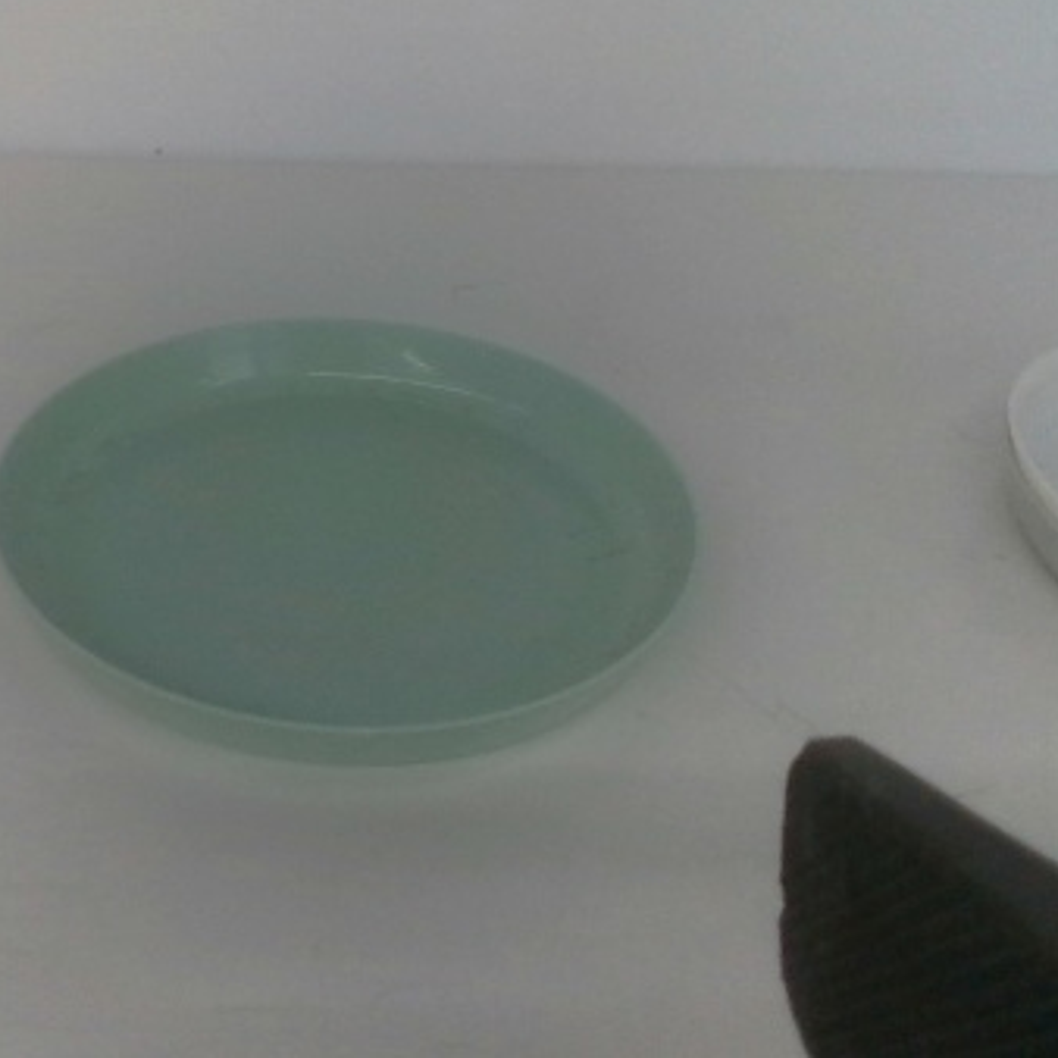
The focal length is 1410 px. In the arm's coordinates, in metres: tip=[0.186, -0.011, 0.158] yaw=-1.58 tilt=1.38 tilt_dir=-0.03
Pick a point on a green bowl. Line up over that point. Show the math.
Green bowl: pixel (349, 536)
Going straight down, the gripper lands: below the image
Offset right in the image ~ 0.014 m
Offset up in the image ~ 0.230 m
Image right, in the arm's axes = (cos(yaw), sin(yaw)) = (cos(-1.58), sin(-1.58)) = (-0.009, -1.000)
Image up, in the arm's axes = (-sin(yaw), cos(yaw)) = (1.000, -0.009)
Move = offset right * image right + offset up * image up = 0.014 * (-0.009, -1.000) + 0.230 * (1.000, -0.009) = (0.230, -0.016) m
New position = tip + move = (0.186, -0.011) + (0.230, -0.016) = (0.416, -0.027) m
Distance to move = sqrt(0.230**2 + (-0.016)**2) = 0.231 m
Lined up before moving (within 0.02 m)? 0.231 >= 0.02, so no
